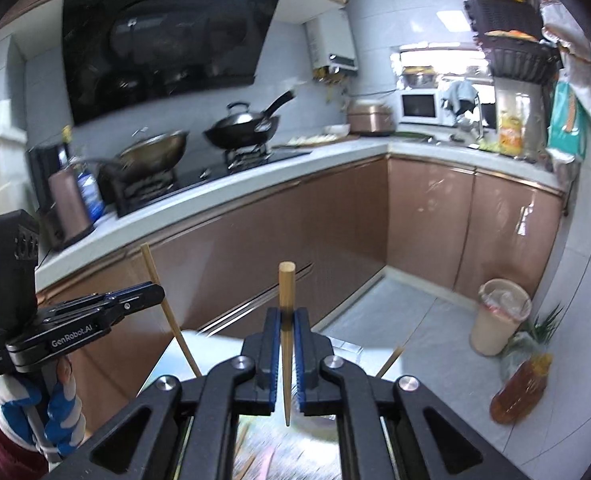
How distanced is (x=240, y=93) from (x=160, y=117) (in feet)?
1.424

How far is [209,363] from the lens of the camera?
0.508 metres

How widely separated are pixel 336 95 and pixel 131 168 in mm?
1447

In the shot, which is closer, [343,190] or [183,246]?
[183,246]

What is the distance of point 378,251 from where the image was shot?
1.267m

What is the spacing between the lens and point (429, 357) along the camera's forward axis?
2.848 ft

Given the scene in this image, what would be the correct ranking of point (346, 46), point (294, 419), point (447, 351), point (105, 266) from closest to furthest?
point (294, 419), point (105, 266), point (447, 351), point (346, 46)

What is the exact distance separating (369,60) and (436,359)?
1869mm

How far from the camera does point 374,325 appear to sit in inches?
43.41

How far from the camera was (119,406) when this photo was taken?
49.2 centimetres

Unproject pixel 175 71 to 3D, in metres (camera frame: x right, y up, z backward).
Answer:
(-0.488, 0.711, -0.748)

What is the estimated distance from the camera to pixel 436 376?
77.4cm

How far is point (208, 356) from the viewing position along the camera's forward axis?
1.725ft

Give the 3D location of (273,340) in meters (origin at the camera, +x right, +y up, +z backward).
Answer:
(-0.009, -0.040, -0.092)

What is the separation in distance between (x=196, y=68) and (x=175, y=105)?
0.197m

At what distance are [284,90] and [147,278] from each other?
1.247 metres

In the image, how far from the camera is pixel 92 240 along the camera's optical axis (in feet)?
1.314

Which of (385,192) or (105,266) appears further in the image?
(385,192)

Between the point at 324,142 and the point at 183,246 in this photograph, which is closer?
the point at 183,246

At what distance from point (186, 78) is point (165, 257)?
2.682 ft

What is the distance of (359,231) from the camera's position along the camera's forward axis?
1.085 meters

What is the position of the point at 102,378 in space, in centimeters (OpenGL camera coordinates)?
(-55.2, -39.4, -45.1)

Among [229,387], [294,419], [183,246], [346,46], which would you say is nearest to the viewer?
[229,387]
